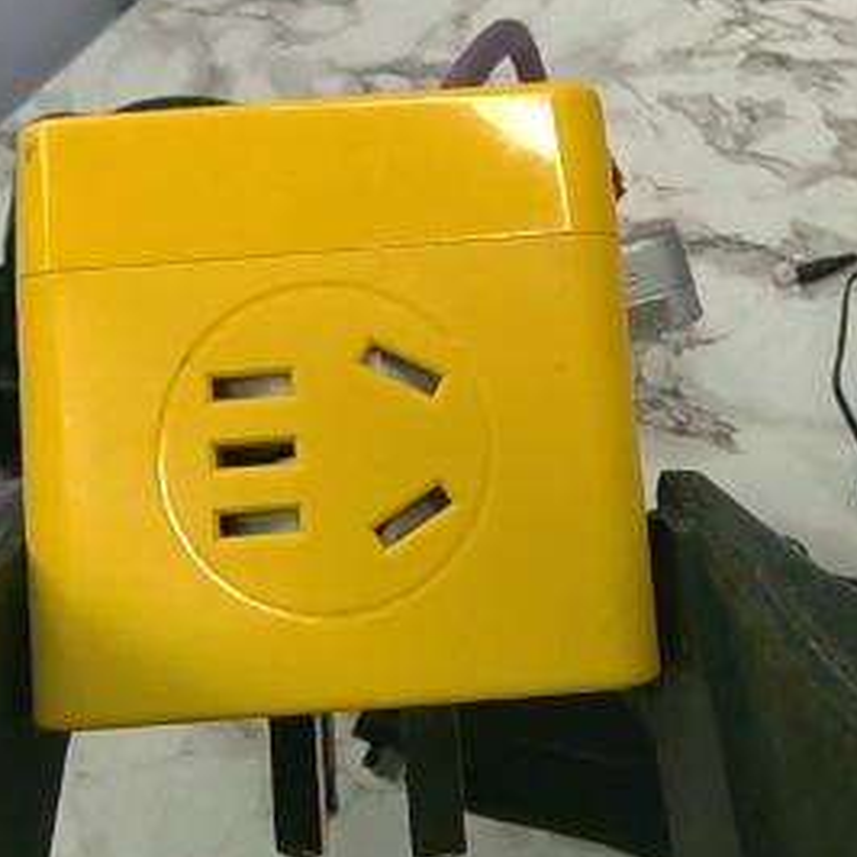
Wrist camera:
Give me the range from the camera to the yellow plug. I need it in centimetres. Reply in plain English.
I'd estimate 11.5 cm.
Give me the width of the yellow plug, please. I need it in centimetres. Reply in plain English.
About 5.6 cm.
